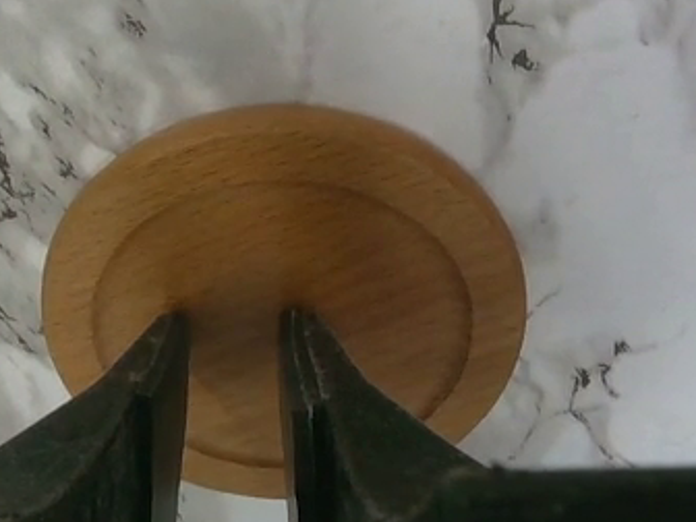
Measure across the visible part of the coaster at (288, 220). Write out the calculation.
Real span ≈ 9.0 cm
Opposite edges: (54, 365), (505, 223)
Span in the image = √((505 − 54)² + (365 − 223)²) = 473 px
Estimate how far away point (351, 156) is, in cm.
13.5
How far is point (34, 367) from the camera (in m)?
0.17
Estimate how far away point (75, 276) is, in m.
0.15
